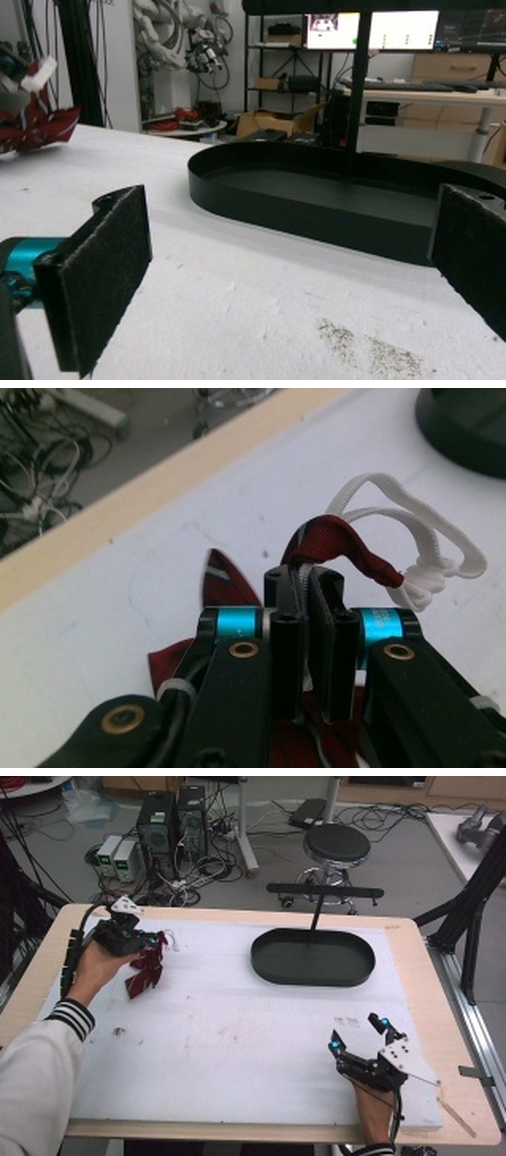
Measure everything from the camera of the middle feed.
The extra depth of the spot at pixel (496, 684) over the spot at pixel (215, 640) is 10 cm.
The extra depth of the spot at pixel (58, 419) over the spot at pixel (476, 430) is 120 cm.
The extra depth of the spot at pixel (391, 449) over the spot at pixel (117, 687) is 7 cm.
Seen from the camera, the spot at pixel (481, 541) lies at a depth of 23 cm.
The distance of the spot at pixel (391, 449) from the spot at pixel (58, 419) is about 161 cm.
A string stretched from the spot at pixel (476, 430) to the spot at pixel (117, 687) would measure 34 cm.
